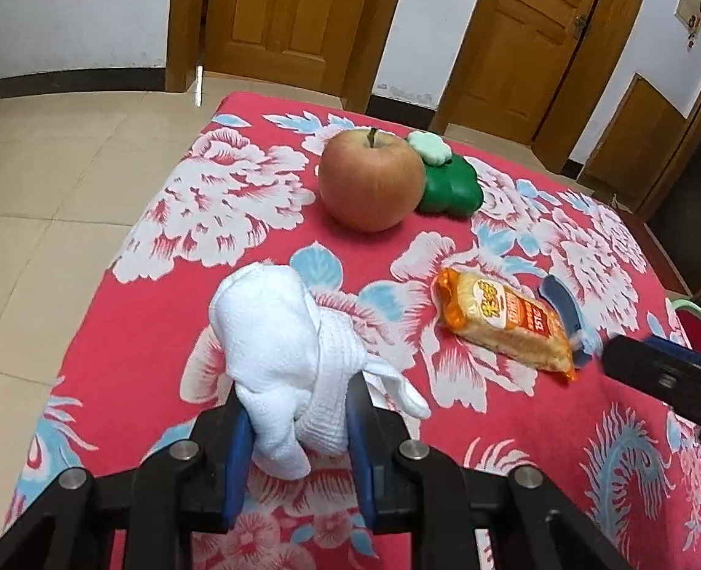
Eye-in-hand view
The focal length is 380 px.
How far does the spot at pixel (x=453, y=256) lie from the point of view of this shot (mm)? It's roughly 262 millimeters from the lens.
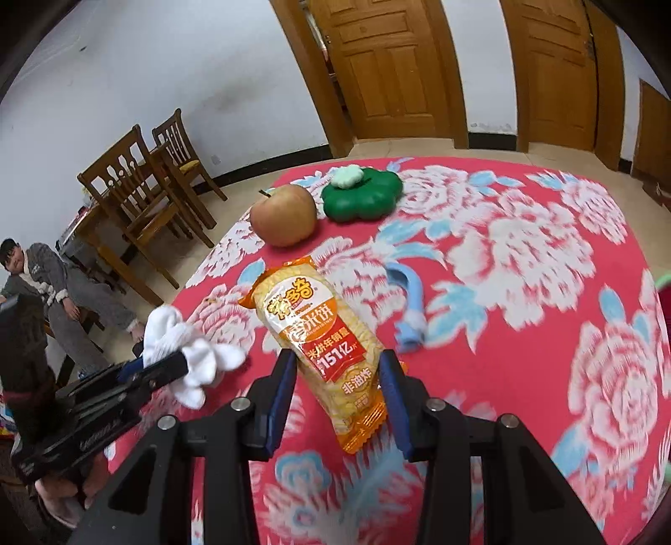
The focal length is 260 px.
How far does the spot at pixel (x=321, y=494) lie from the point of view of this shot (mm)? It's roughly 121 millimeters from the lens.
